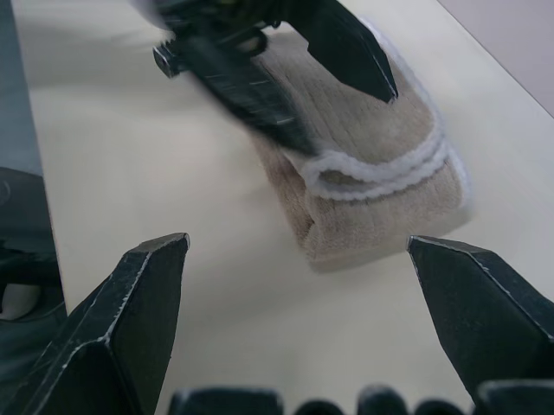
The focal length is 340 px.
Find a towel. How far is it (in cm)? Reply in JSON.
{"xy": [387, 176], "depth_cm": 19.7}
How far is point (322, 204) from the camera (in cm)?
19.0
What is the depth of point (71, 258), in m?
0.194
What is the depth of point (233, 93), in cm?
12.5
